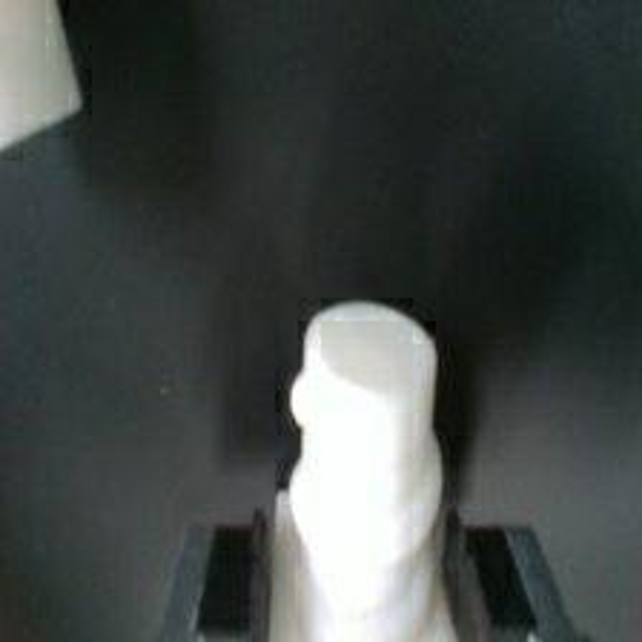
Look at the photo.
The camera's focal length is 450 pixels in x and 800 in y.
Query: What is the distance between the white leg @ (368,445) and pixel (442,405), measured point to point?
Result: 1.2 in.
Query: Looking at this photo, what's the depth of the white leg @ (368,445)?
Result: 2.6 in.
Query: What's the camera depth reading for pixel (144,491)?
Result: 3.7 in.
Query: Let me check the distance from pixel (302,187) to pixel (101,374).
Result: 1.7 in.
Query: the depth at pixel (302,187)?
Result: 3.2 in.
Query: How far is pixel (442,405) from where the picture was taken?
Result: 3.6 in.
Query: Of pixel (365,437) and pixel (101,374), which sits deeper in the scene?
Result: Pixel (101,374).
Query: In this picture, how far from the camera is pixel (417,61)?
Result: 3.1 in.
